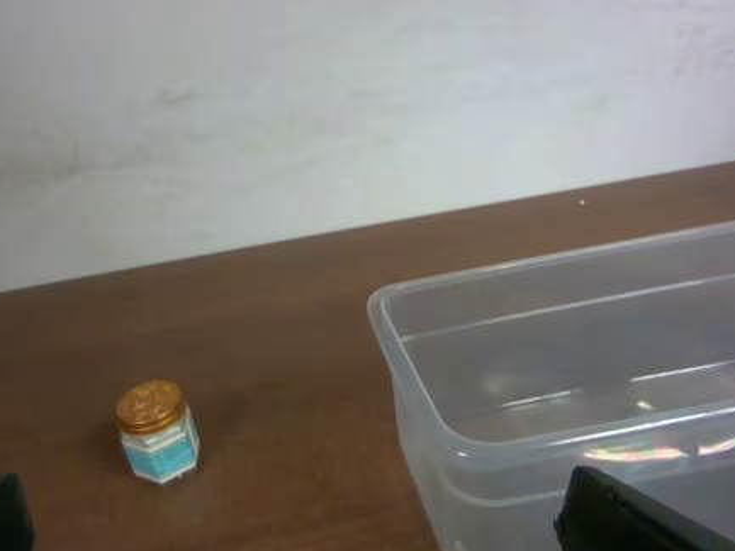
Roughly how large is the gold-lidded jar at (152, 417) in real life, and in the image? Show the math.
True size ~ 6.0 cm
Opposite edges: (143, 383), (171, 479)
Size in pixels = sqrt((171 - 143)**2 + (479 - 383)**2) = 100 px
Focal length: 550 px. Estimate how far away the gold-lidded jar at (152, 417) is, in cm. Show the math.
Depth = focal length * true size / size in pixels = 550 * 6.0 / 100 = 33.0 cm
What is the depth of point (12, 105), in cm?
52.5
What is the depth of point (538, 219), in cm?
58.2
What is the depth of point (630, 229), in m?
0.535
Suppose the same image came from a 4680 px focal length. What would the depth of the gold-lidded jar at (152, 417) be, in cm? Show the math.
Depth = focal length * true size / size in pixels = 4680 * 6.0 / 100 = 280.8 cm
